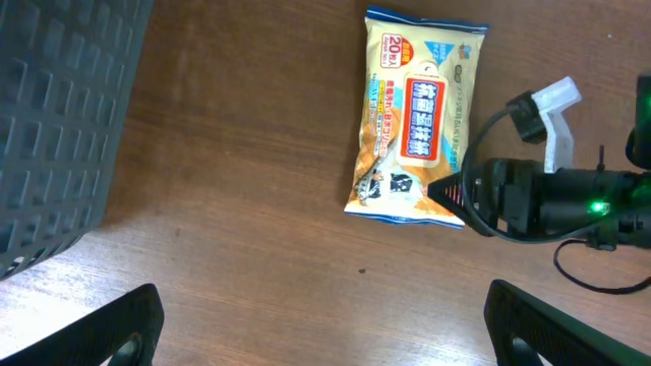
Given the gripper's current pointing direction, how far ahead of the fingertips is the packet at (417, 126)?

10.7 in more.

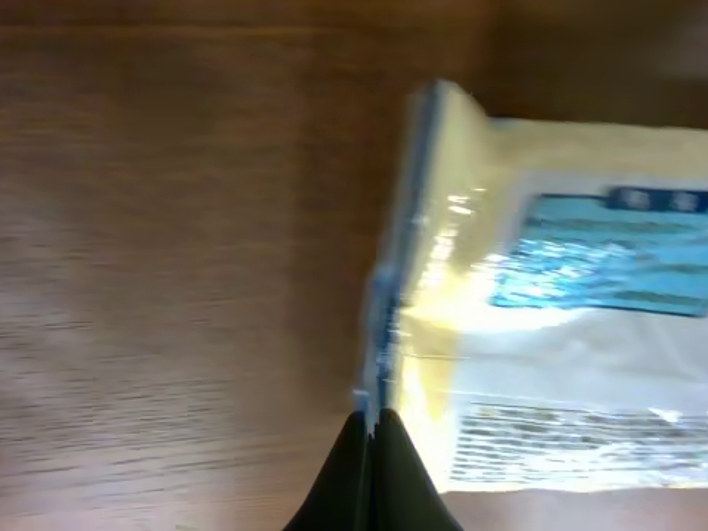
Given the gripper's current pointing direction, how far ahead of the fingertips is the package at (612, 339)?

1.3 in more.

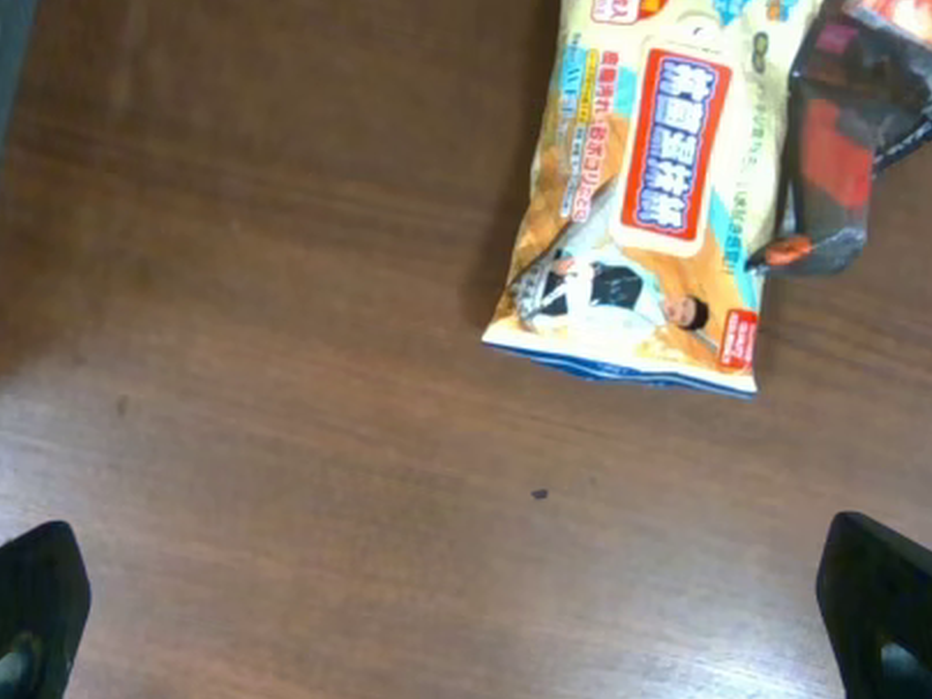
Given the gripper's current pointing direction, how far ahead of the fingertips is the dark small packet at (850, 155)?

11.0 in more.

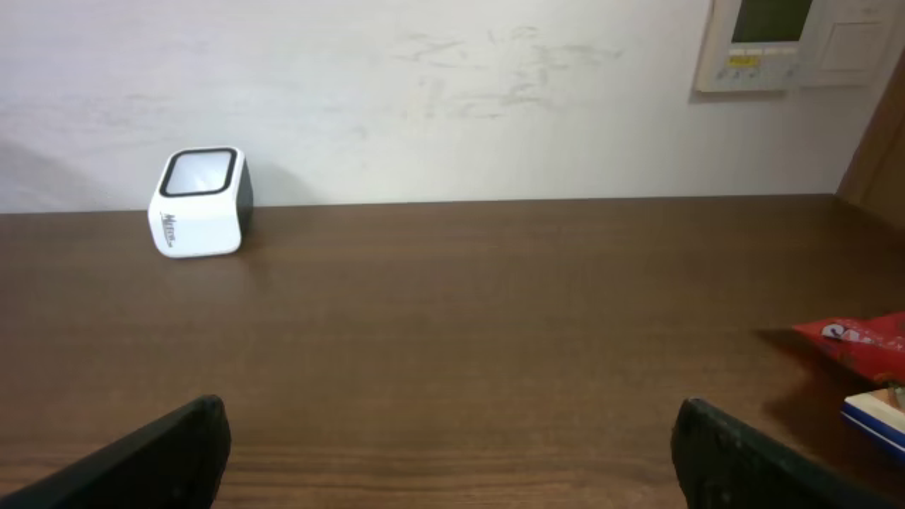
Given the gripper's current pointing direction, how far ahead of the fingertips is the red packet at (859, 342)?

7.8 in more.

